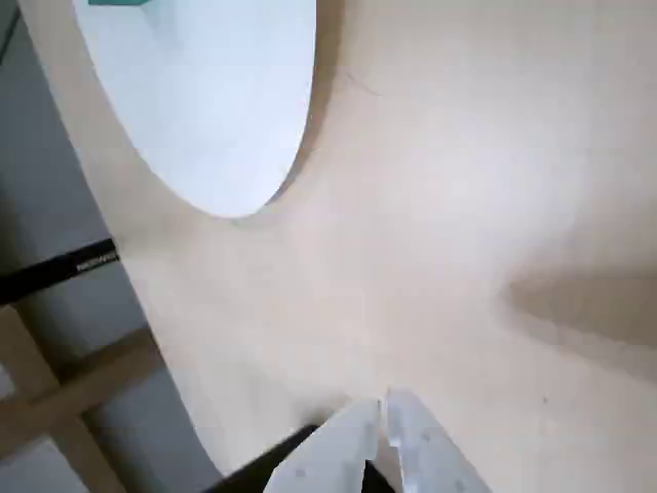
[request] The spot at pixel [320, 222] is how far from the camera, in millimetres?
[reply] 98
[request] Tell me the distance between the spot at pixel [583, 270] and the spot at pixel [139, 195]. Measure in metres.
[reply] 0.173
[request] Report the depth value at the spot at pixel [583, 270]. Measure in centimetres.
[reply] 6.2
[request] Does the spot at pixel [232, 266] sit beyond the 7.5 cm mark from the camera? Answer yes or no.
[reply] yes
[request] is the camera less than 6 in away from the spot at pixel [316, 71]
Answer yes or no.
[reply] yes
